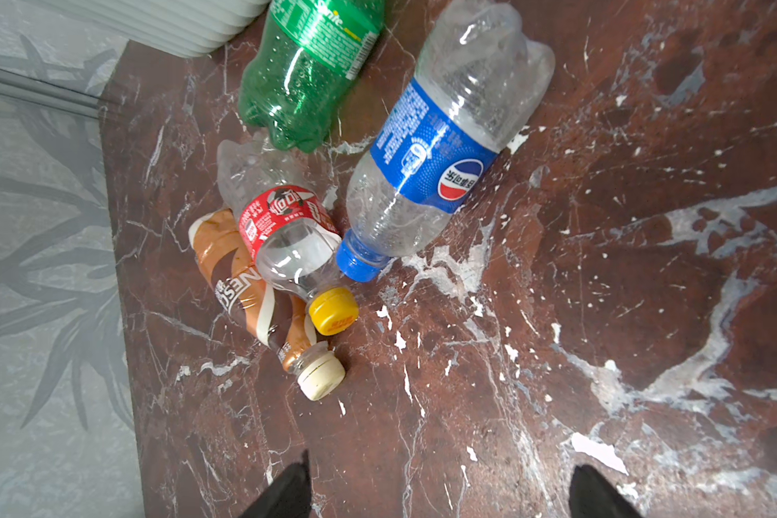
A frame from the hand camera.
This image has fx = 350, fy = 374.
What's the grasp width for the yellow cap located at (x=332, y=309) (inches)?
1.1
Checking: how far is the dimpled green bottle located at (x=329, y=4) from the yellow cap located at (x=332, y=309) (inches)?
6.7
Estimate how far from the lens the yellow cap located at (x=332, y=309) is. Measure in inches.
8.8
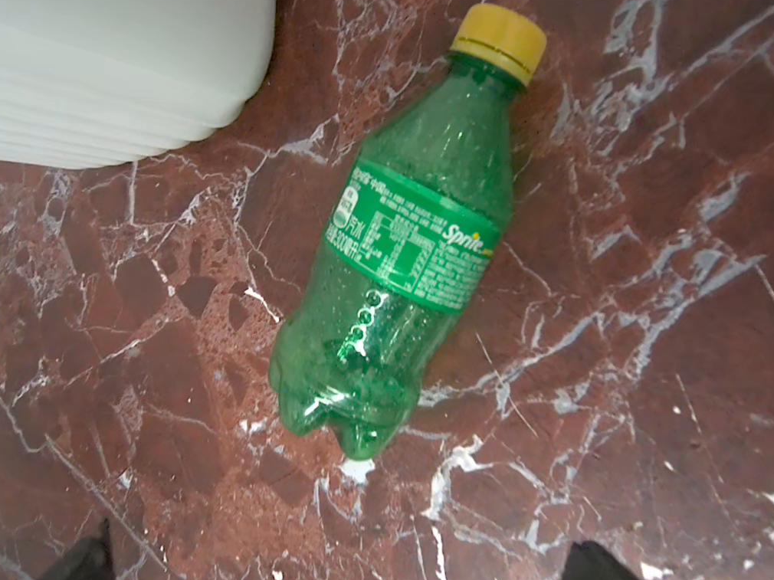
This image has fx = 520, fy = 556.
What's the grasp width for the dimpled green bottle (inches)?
2.2
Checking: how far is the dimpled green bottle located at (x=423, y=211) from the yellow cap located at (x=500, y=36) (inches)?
2.4
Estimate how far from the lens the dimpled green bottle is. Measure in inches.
6.7
